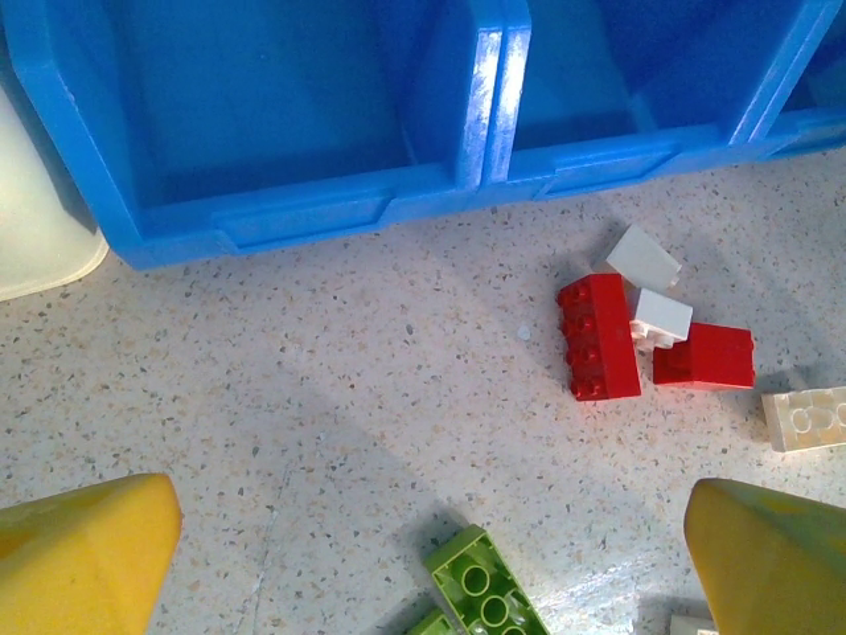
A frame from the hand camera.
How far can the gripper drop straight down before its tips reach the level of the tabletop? 16.4 cm
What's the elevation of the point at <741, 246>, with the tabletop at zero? 0.0 cm
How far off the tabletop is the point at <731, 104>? 6.6 cm
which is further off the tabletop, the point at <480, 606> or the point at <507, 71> the point at <507, 71>
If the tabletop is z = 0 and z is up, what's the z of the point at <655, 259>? 1.6 cm
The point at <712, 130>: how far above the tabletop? 5.6 cm
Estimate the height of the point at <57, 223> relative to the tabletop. 4.9 cm
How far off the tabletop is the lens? 25.9 cm
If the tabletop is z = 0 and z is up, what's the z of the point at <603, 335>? 3.1 cm
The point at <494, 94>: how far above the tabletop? 9.3 cm
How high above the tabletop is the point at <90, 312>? 0.0 cm
